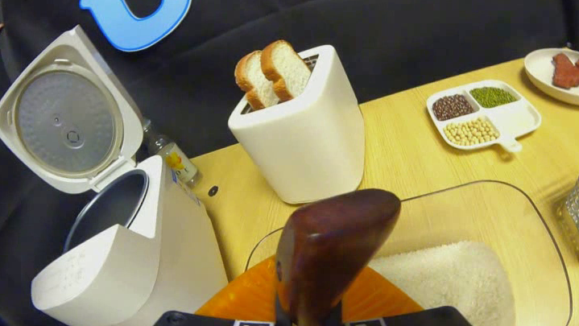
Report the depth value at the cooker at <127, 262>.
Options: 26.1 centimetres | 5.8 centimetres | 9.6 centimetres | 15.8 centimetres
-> 15.8 centimetres
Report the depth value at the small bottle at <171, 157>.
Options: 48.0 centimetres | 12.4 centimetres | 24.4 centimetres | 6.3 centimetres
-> 48.0 centimetres
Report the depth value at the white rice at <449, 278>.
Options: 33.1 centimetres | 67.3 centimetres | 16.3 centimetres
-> 16.3 centimetres
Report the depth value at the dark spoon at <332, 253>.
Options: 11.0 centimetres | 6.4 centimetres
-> 6.4 centimetres
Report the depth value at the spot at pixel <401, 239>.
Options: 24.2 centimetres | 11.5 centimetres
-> 24.2 centimetres
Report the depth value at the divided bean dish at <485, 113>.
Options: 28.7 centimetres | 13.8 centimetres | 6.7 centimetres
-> 28.7 centimetres
